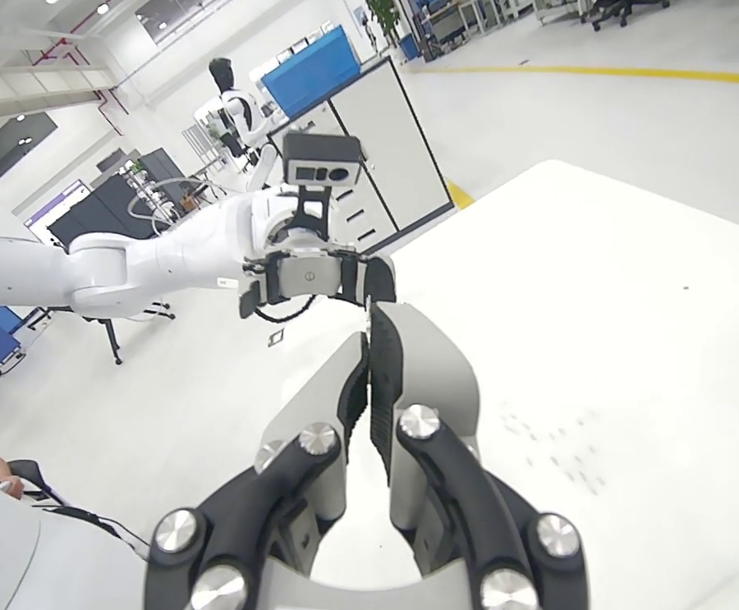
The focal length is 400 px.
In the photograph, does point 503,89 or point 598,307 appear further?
point 503,89

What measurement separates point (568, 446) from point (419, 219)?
2.30 m

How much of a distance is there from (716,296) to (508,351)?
19.1cm

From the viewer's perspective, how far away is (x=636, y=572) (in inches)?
9.58

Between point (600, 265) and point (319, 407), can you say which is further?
point (600, 265)

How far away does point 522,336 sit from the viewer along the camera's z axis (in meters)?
0.45

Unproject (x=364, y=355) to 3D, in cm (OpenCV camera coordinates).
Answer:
(0.0, 1.4, 11.5)

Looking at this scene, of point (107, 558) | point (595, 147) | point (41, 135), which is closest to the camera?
point (107, 558)

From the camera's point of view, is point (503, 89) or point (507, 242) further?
point (503, 89)

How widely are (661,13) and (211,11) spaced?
5713 mm

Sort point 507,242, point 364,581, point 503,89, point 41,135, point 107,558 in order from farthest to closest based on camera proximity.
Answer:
point 41,135, point 503,89, point 507,242, point 107,558, point 364,581

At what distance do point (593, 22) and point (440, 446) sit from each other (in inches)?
201.97

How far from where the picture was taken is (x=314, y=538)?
83mm

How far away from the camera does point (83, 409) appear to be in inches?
133.47

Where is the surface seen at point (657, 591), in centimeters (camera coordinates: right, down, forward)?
(18.3, 18.0, 23.1)

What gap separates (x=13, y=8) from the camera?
13.795 feet

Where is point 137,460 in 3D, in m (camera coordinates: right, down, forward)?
(-1.423, 0.955, 2.293)

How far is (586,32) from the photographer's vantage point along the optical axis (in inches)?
153.22

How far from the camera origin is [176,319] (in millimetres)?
3923

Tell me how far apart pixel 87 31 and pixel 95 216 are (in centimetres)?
379.5

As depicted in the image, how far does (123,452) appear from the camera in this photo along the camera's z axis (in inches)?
96.92

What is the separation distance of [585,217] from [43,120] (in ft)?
24.94

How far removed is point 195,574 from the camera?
64 millimetres
